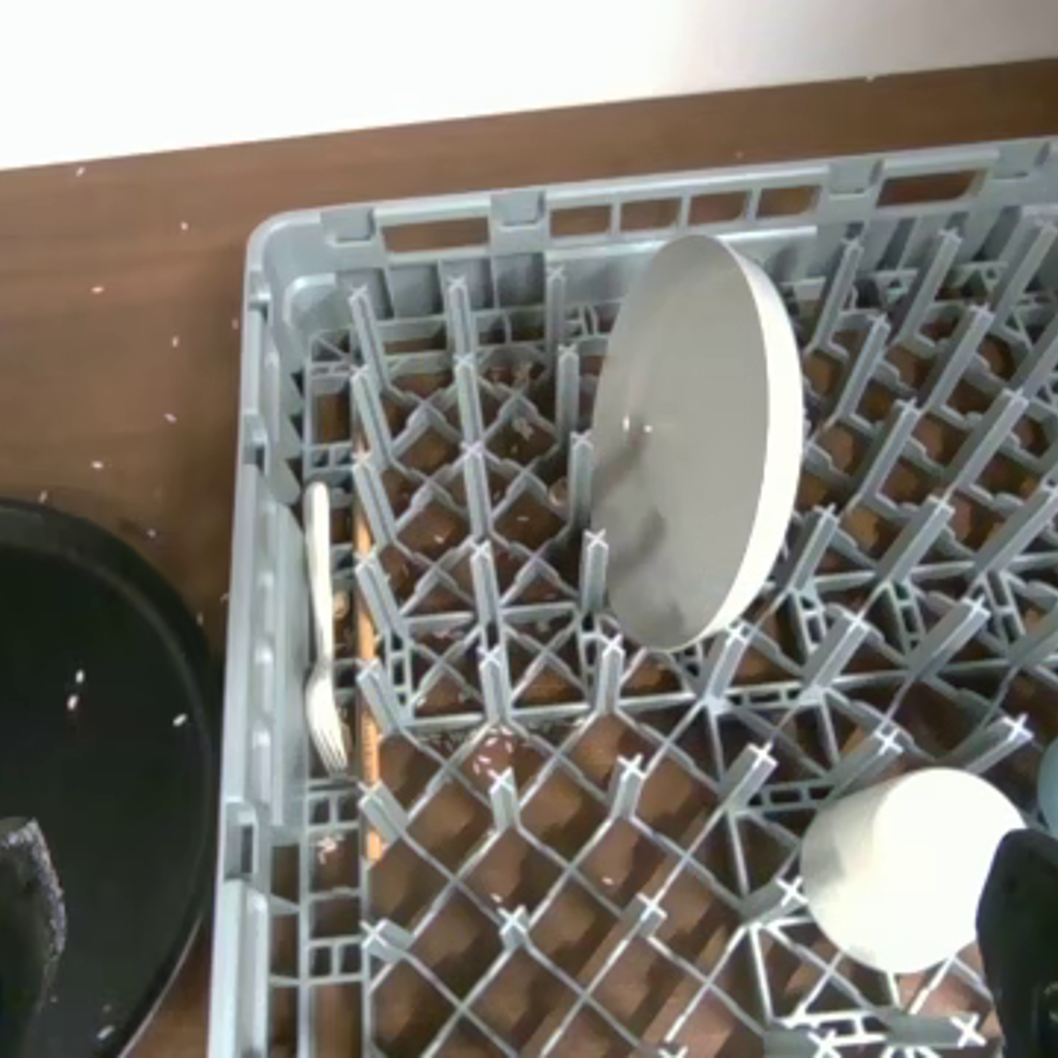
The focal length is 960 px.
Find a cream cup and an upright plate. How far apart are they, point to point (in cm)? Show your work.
Cream cup: at (909, 862), depth ≈ 35.7 cm
Upright plate: at (703, 442), depth ≈ 42.5 cm
Offset in the image plane ≈ 17.6 cm
Depth offset = 42.5 − 35.7 = 6.8 cm
Distance = √(offset in the image plane² + depth offset²) = √(17.6² + 6.8²) = 18.9 cm
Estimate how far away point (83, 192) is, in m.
0.700
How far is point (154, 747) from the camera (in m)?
0.490
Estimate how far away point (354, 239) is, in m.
0.557
